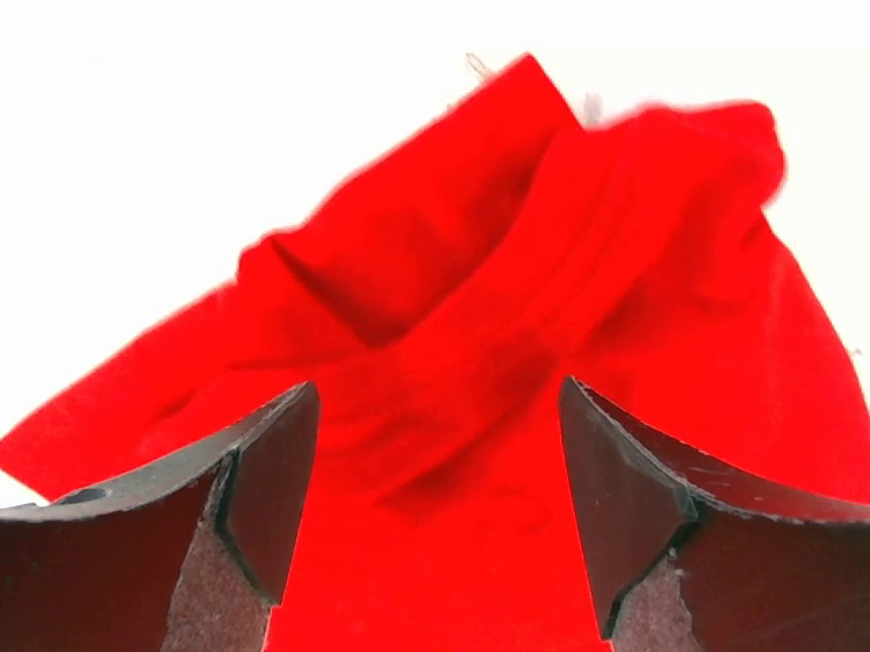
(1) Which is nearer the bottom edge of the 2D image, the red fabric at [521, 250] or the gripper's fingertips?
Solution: the gripper's fingertips
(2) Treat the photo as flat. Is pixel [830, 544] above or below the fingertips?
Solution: below
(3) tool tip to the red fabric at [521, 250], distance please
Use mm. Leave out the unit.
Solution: 48
